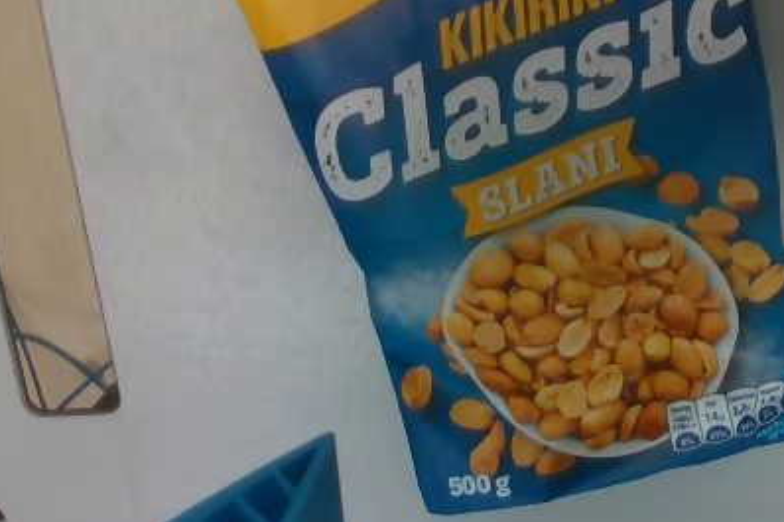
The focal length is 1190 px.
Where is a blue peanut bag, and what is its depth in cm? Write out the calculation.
Position in the image: (517, 73)
Opposite edges: (329, 202), (771, 119)
Size in the image = sqrt((771 - 329)^2 + (202 - 119)^2) = 450 px
True size: about 10.7 cm
Depth = focal length * true size / size in the image = 1190 * 10.7 / 450 = 28.3 cm
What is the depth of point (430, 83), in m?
0.276
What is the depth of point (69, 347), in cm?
31.6
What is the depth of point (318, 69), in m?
0.275
